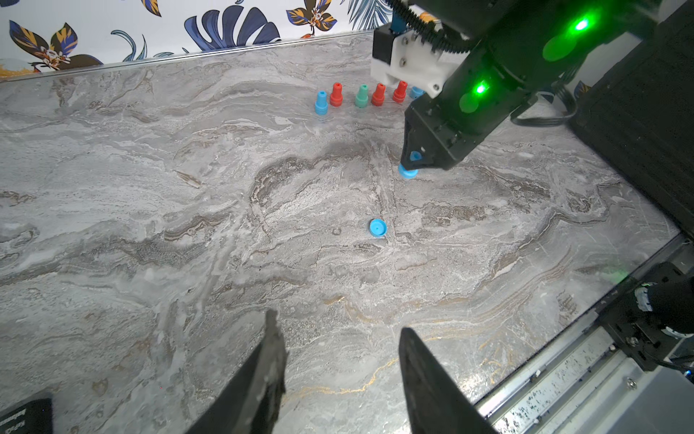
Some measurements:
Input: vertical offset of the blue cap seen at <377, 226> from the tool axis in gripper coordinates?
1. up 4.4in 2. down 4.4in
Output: 2.
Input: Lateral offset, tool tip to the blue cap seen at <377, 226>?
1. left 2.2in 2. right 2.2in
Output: 2.
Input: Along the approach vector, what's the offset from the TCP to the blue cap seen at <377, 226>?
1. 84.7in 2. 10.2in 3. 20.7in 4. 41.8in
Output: 2.
